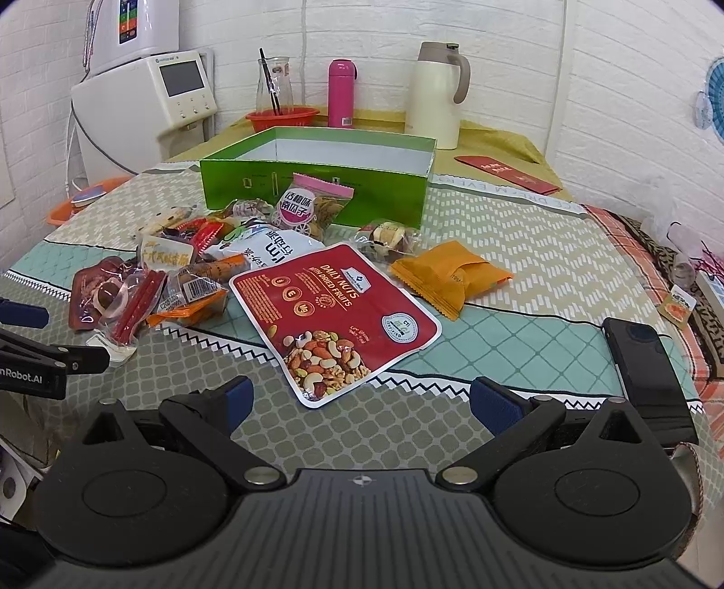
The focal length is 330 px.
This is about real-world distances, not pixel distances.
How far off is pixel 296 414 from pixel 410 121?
727 millimetres

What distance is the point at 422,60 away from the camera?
62.3cm

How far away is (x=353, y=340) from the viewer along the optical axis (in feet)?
0.75

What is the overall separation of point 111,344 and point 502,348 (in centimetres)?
30.4

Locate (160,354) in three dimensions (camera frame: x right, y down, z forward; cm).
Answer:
(-15.1, 4.4, 21.5)

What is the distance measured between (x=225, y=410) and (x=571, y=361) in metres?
0.24

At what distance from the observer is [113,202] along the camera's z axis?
45.1 cm

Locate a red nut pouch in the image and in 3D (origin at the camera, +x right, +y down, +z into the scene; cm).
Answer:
(335, 313), at (-2.0, 1.3, 24.0)

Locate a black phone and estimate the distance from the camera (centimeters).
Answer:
[647,363], 21.0 centimeters

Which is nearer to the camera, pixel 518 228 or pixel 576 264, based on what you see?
pixel 576 264

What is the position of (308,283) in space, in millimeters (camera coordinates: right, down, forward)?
(-43, -9, 260)

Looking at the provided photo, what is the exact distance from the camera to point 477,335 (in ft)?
0.81

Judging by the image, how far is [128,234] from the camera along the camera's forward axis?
35.8 centimetres

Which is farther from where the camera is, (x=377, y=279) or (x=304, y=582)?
(x=377, y=279)

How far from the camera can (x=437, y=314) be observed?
10.45 inches

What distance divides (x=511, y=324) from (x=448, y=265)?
0.237 ft

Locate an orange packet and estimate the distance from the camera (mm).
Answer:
(453, 272), 266 mm

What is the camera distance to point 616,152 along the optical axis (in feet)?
2.24

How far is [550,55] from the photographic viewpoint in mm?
594

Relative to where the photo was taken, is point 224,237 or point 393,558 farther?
point 224,237
